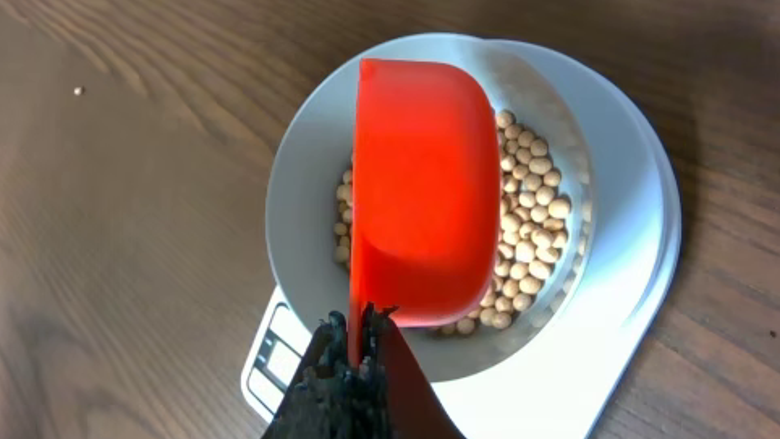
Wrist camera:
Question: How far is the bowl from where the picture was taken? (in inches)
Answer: about 8.7 inches

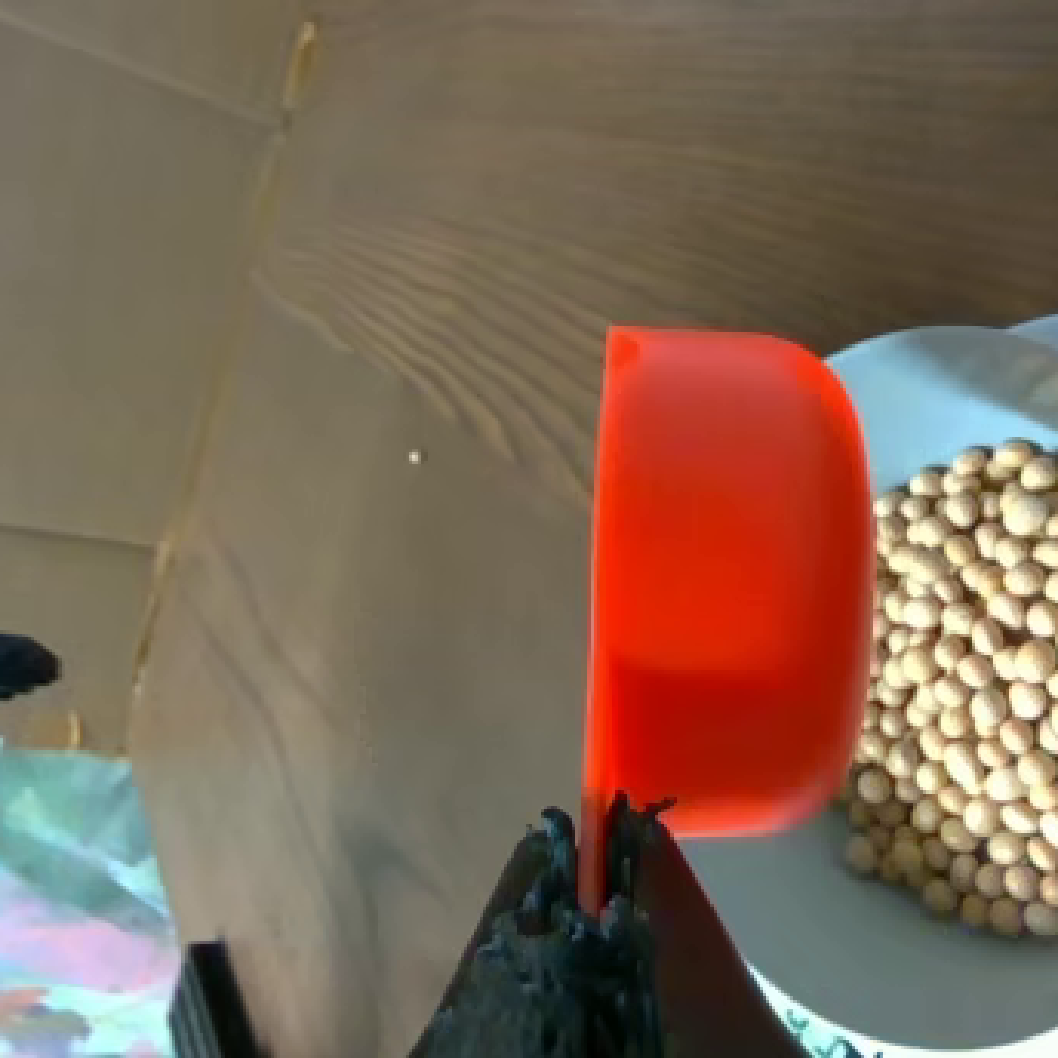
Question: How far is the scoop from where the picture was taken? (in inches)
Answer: about 4.5 inches

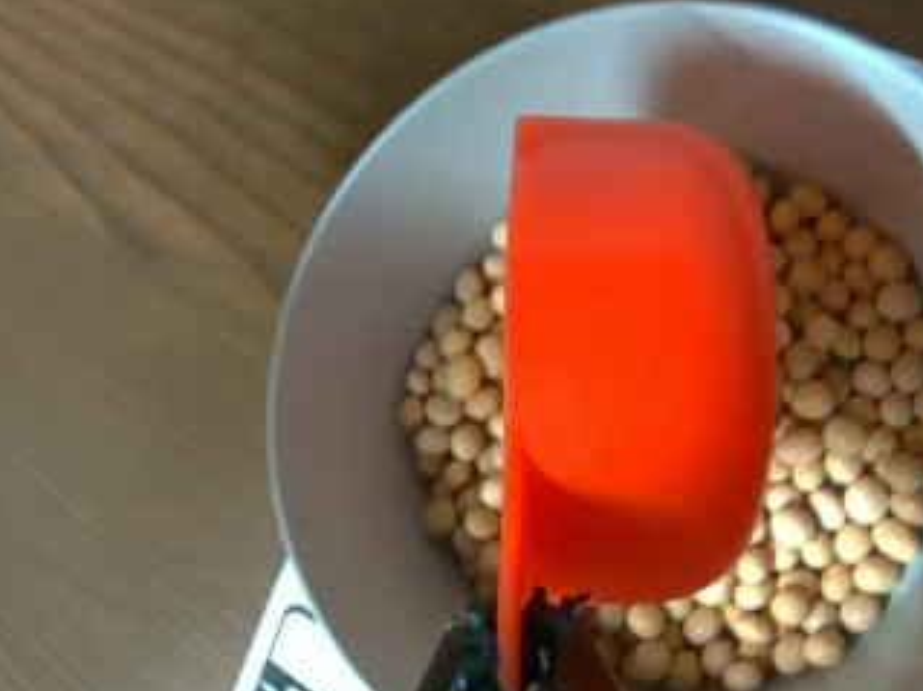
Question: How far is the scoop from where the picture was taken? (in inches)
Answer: about 3.8 inches

